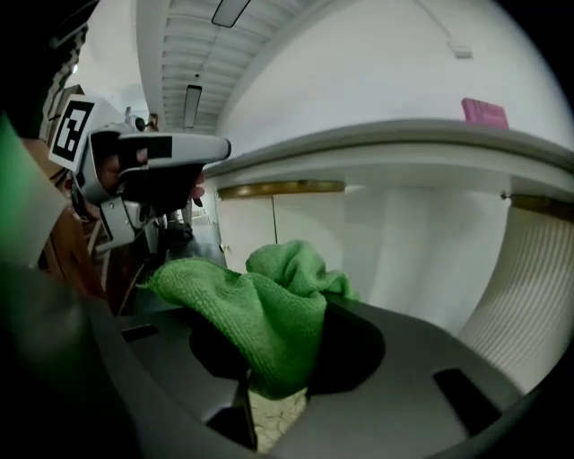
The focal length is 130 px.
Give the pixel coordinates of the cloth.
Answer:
[268,308]

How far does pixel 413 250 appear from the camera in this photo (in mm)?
437

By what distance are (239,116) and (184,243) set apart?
208.0 cm

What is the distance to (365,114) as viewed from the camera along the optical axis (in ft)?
1.497

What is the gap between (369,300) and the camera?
23.80 inches

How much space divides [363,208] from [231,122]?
2157 mm

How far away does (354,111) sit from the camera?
1.602ft

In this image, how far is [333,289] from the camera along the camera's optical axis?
8.2 cm

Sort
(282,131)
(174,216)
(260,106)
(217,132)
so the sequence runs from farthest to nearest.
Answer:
(217,132) > (174,216) > (260,106) > (282,131)

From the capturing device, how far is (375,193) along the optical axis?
1.721 ft

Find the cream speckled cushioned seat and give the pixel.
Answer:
(276,410)

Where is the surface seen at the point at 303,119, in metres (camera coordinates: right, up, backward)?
(0.093, 0.675, -0.723)

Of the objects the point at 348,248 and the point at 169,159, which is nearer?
the point at 169,159

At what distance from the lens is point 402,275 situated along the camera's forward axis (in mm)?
476

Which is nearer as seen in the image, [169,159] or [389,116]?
[169,159]

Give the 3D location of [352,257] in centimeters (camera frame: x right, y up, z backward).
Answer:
(33.1, -16.4, -66.4)

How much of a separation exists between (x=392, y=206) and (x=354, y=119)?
1.433 ft

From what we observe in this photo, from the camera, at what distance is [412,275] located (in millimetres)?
443

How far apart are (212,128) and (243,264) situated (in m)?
3.380
